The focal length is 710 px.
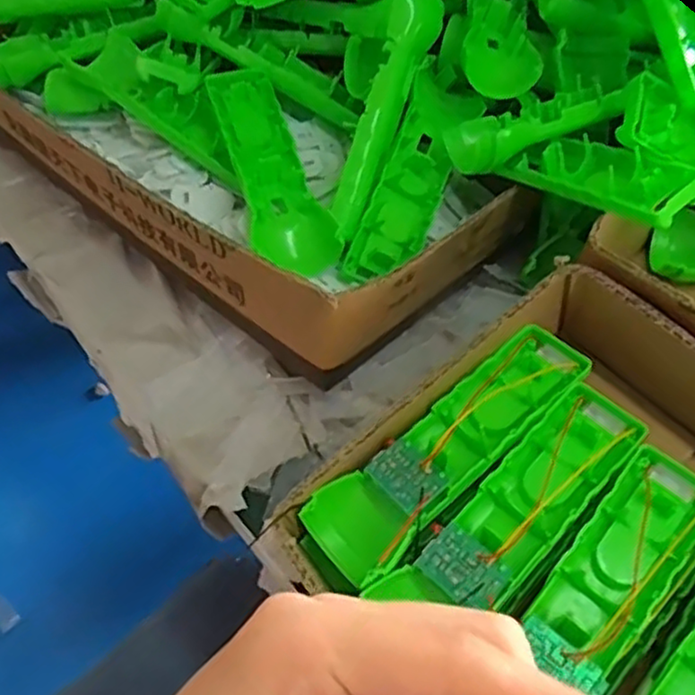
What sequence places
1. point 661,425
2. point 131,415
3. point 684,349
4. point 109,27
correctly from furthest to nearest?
point 109,27 > point 131,415 > point 661,425 > point 684,349

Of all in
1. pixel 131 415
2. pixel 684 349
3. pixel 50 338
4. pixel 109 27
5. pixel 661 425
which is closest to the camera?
pixel 684 349

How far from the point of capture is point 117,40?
51.0 centimetres

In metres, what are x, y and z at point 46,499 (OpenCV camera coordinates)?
(-0.624, 0.314, 1.496)

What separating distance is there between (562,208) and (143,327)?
29.5 centimetres

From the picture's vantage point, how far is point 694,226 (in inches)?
17.89

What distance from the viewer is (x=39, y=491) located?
4.881 feet

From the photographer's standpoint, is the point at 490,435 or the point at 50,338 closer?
the point at 490,435

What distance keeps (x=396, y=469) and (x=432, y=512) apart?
1.05 inches

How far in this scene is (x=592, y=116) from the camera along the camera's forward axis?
42.4 centimetres

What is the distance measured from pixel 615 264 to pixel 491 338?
0.250 ft

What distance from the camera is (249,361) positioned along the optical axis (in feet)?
1.502

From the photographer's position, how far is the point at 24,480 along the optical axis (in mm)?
1493

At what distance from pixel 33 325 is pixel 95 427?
245 millimetres

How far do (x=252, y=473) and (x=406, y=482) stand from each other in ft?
0.355

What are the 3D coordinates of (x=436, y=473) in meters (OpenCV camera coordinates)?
(0.042, 0.060, 0.341)

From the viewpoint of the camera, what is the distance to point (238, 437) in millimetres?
429

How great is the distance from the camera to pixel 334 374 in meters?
0.413

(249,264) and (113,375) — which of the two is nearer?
(249,264)

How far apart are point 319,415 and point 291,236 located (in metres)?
0.109

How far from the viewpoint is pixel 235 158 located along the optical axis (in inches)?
17.57

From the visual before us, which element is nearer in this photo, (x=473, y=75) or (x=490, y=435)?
(x=490, y=435)

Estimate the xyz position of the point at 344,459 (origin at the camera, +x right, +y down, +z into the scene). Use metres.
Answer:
(-0.001, 0.055, 0.351)
